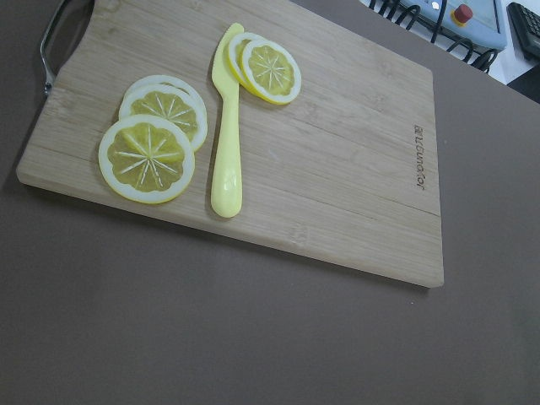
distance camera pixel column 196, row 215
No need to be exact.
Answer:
26 cm
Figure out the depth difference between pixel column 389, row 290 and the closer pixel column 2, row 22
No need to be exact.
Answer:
6 cm
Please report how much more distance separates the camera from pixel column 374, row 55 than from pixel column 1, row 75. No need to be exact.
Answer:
14 cm
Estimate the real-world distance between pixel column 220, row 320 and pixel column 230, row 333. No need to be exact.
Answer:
1 cm
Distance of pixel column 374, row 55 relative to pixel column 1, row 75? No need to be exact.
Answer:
32 cm
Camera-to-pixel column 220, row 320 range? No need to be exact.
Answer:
26 cm
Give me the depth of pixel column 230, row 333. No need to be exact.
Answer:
26 cm
